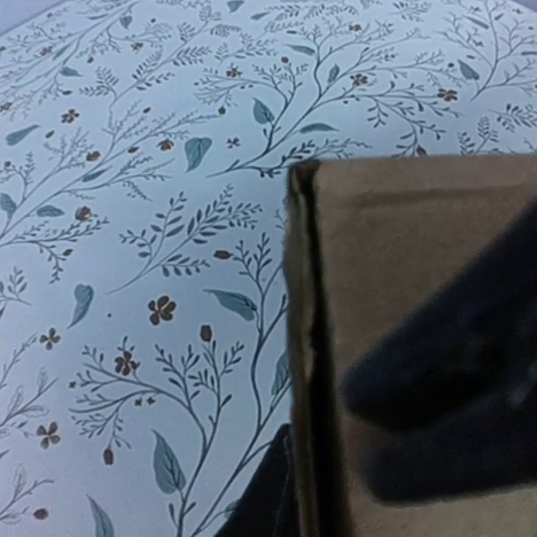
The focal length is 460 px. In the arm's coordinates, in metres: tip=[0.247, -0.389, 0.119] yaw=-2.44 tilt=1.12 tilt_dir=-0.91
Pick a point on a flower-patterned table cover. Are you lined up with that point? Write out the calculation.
Flower-patterned table cover: at (102, 156)
Spot straight below the gripper: (313, 486)
Offset right in the image: about -0.158 m
Offset up in the image: about 0.202 m
Image right, in the arm's axes = (cos(yaw), sin(yaw)) = (cos(-2.44), sin(-2.44)) = (-0.764, -0.645)
Image up, in the arm's axes = (-sin(yaw), cos(yaw)) = (0.645, -0.764)
Move = offset right * image right + offset up * image up = -0.158 * (-0.764, -0.645) + 0.202 * (0.645, -0.764) = (0.251, -0.052) m
New position = tip + move = (0.247, -0.389) + (0.251, -0.052) = (0.498, -0.441) m
Distance to move = sqrt(0.251^2 + (-0.052)^2) = 0.256 m
Lined up (within 0.02 m)? 0.256 >= 0.02, so no
